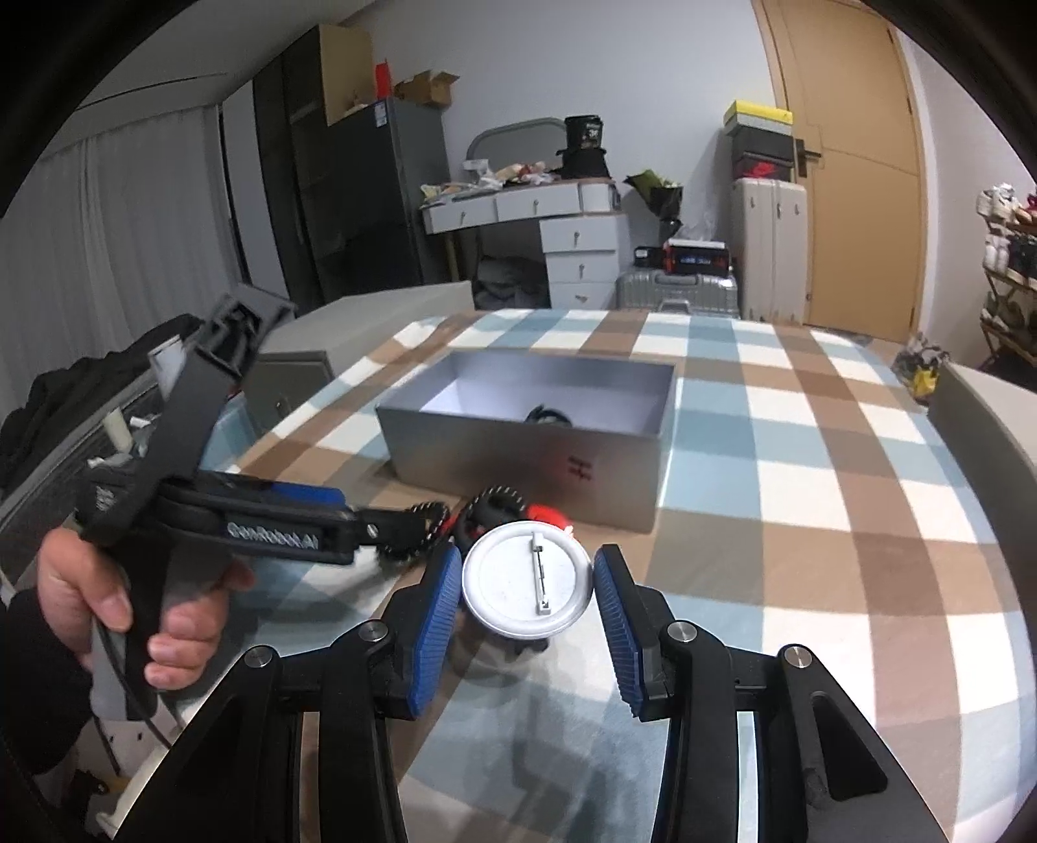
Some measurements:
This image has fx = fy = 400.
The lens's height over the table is 7 inches.
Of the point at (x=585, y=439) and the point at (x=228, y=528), the point at (x=228, y=528) is higher.
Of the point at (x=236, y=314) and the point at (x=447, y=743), the point at (x=236, y=314) is higher.
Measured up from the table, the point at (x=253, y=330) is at 6 inches.
